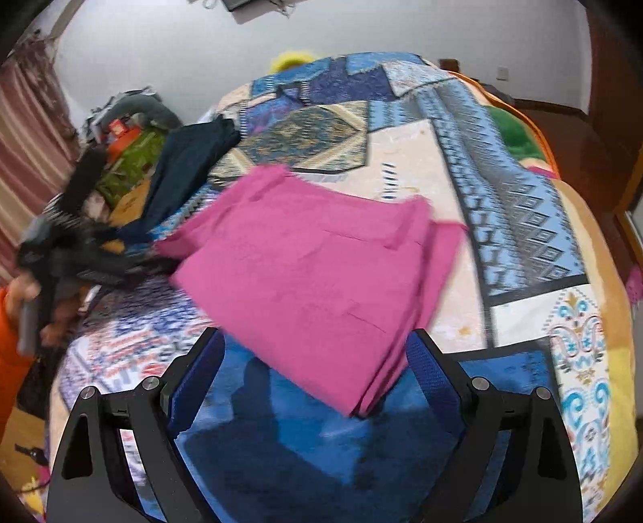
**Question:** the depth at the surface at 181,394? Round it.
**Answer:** From the lens, the surface at 181,394 is about 6 cm away.

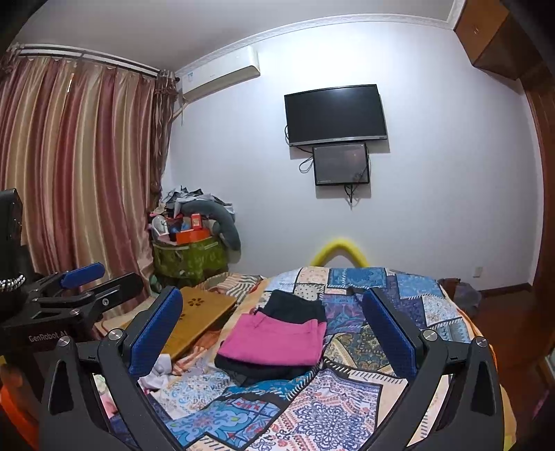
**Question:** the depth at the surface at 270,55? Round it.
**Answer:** From the lens, the surface at 270,55 is about 146 cm away.

